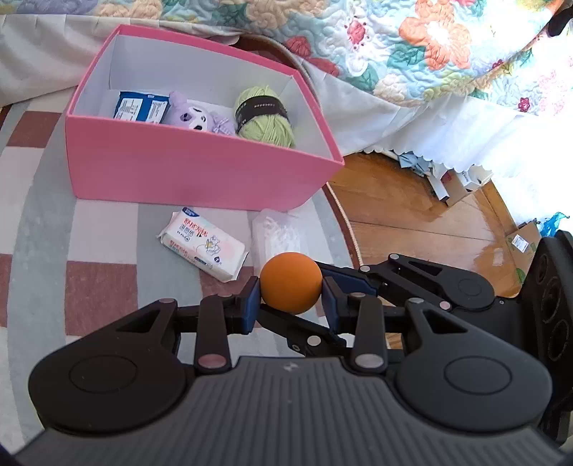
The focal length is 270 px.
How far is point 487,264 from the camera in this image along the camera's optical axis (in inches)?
34.05

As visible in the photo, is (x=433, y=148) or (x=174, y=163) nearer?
(x=174, y=163)

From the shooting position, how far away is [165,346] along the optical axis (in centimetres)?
6.8

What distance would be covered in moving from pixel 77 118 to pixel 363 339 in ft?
0.71

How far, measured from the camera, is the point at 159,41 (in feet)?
0.87

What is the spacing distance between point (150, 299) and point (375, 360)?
213 millimetres

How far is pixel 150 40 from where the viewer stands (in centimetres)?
25.7

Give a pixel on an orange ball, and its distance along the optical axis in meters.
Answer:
(290, 283), 0.140 meters

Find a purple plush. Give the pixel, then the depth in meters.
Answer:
[195, 114], 0.304 meters

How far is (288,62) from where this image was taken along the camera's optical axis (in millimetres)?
377

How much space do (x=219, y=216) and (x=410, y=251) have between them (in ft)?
1.32

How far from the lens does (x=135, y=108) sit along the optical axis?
283mm

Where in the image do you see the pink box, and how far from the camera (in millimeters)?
(201, 172), 240 millimeters

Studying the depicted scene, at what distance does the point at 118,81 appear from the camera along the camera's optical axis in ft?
0.95

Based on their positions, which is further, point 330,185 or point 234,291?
point 330,185

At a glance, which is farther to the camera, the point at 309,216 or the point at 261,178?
the point at 309,216

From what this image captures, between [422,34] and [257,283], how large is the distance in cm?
46.7

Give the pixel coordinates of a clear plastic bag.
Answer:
[277, 233]

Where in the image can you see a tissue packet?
[203, 247]

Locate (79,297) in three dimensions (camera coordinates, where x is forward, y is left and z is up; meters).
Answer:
(0.170, 0.180, -0.067)

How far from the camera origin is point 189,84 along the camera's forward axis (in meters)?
0.34

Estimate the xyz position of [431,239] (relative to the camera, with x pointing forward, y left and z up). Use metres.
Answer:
(0.608, -0.363, -0.050)

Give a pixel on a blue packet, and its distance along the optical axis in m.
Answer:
(141, 106), 0.290 m
